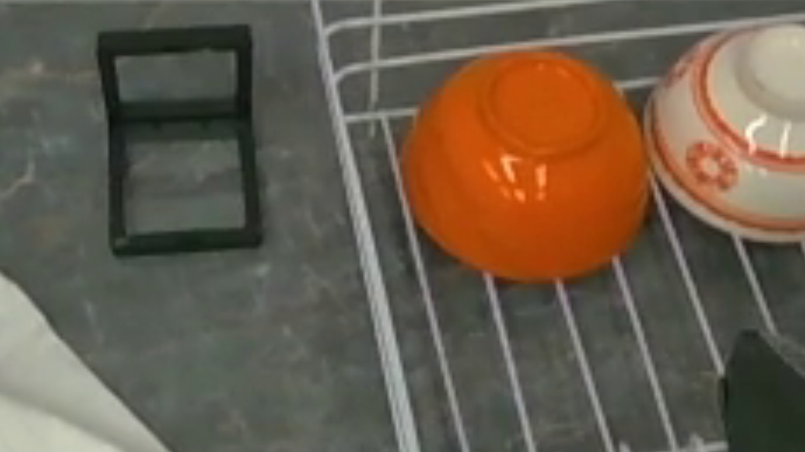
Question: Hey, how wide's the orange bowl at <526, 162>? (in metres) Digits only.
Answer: 0.109

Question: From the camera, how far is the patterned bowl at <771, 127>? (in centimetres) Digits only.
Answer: 60.9

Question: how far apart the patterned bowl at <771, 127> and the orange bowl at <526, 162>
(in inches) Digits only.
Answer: 4.5

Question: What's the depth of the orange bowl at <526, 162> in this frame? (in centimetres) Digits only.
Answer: 58.9

